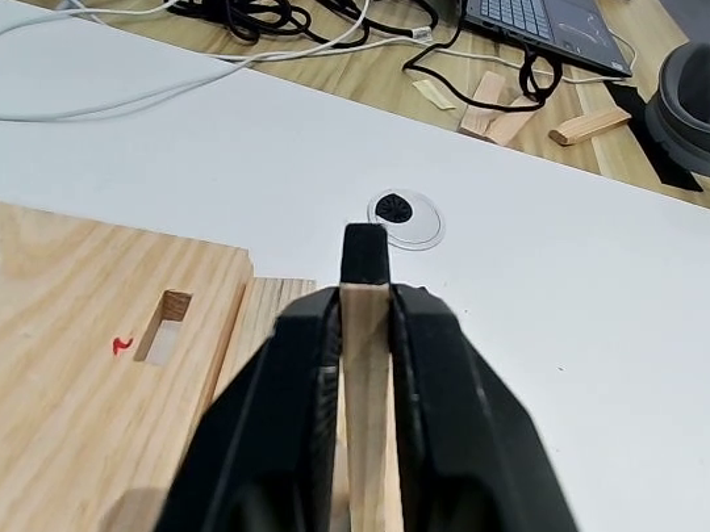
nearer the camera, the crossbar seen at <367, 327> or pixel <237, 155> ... The crossbar seen at <367, 327>.
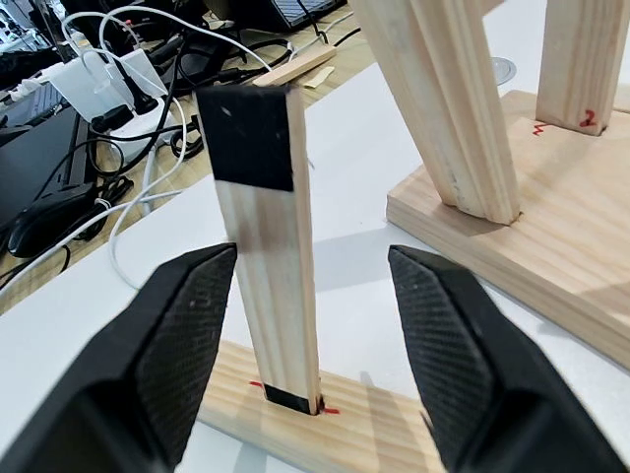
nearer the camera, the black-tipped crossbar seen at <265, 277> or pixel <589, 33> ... The black-tipped crossbar seen at <265, 277>.
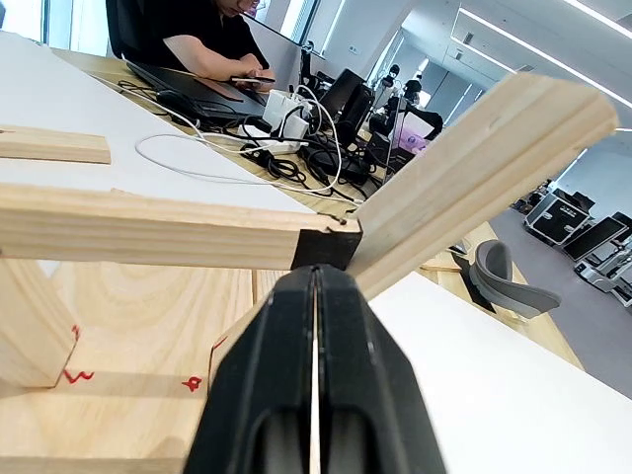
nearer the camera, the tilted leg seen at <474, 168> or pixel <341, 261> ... The tilted leg seen at <474, 168>.
